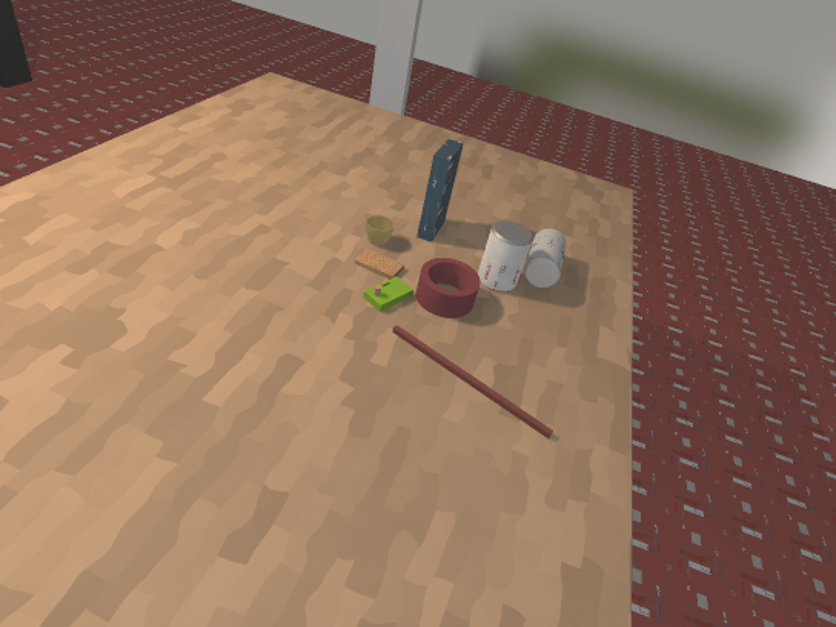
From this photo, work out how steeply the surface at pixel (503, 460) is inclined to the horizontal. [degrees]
0 deg
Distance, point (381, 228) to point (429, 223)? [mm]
91 mm
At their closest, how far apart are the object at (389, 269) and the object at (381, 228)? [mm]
25 mm
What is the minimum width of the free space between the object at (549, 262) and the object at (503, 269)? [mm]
9 mm
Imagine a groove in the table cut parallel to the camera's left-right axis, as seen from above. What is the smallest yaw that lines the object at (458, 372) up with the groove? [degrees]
38 deg
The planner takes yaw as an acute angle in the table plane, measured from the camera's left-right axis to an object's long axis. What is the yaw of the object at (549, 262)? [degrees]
71 deg
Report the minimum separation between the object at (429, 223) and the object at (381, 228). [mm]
55 mm
